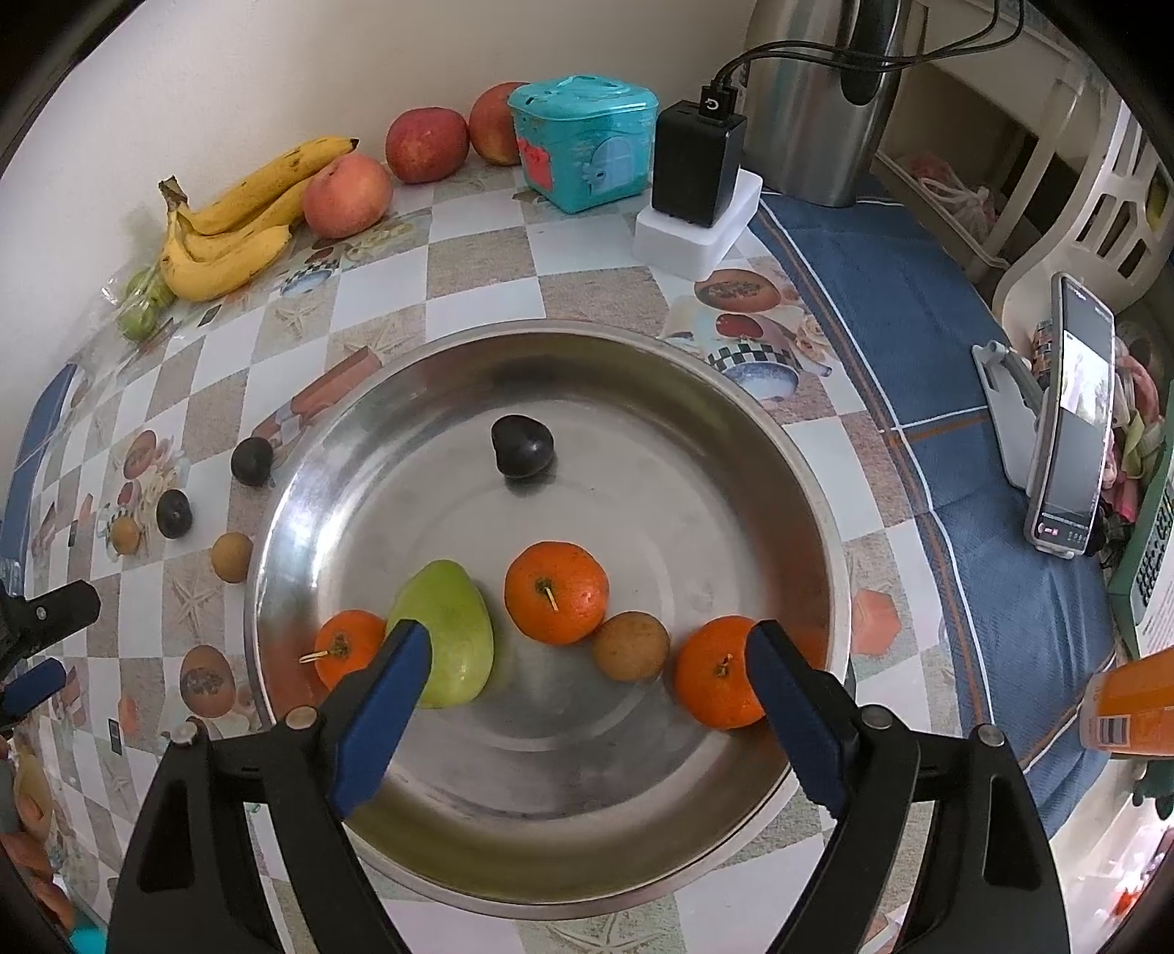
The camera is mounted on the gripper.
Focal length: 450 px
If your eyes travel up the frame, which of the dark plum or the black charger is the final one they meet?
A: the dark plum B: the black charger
B
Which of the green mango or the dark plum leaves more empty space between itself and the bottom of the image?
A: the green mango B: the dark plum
B
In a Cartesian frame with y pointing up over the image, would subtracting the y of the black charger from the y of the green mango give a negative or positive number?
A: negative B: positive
A
